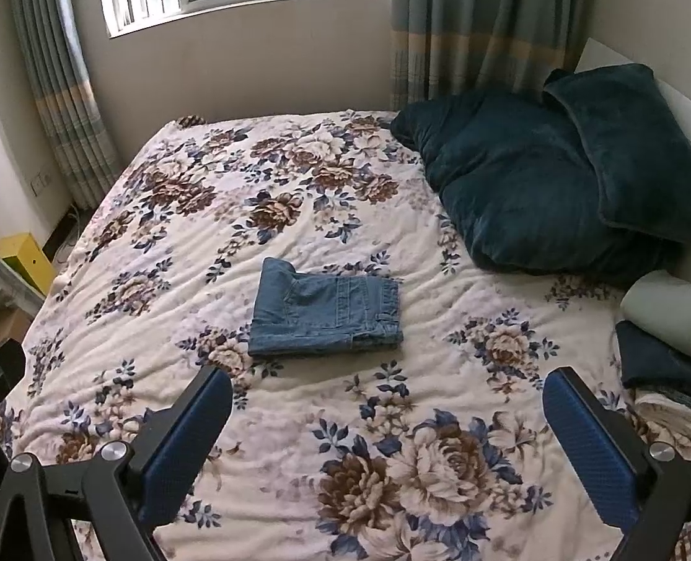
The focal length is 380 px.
sensor-to-surface at (641,154) distance - 0.709 meters
the surface at (318,383) depth - 0.738 meters
the surface at (623,332) distance from lens - 0.726 meters
the surface at (229,287) vs the surface at (293,120) nearer - the surface at (229,287)
range to the surface at (380,246) - 0.978 meters
the surface at (676,402) distance from lens - 0.557 meters
true distance the surface at (380,246) to the surface at (641,154) - 0.740 meters
